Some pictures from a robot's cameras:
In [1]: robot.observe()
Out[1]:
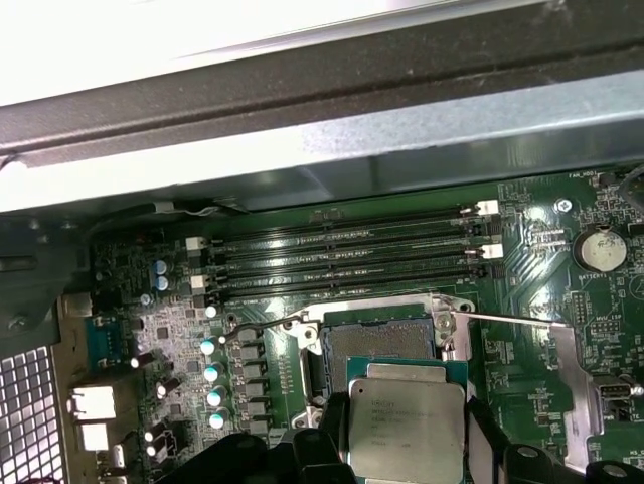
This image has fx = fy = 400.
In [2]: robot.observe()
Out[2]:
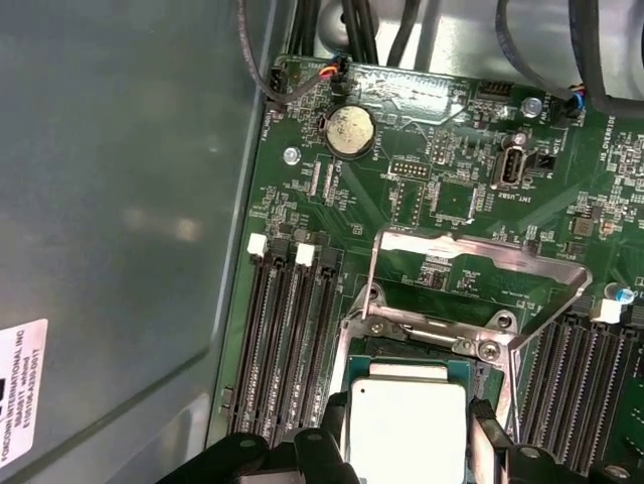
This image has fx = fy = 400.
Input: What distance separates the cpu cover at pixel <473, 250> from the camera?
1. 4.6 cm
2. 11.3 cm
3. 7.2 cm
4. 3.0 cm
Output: 2
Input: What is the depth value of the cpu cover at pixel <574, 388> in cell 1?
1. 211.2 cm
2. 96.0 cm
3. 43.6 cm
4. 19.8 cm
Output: 4
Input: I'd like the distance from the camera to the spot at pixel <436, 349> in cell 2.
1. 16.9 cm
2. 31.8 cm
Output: 1
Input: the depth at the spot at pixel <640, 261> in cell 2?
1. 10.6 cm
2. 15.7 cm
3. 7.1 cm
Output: 2
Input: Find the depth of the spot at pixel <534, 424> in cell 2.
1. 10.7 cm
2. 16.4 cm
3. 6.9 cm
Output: 2
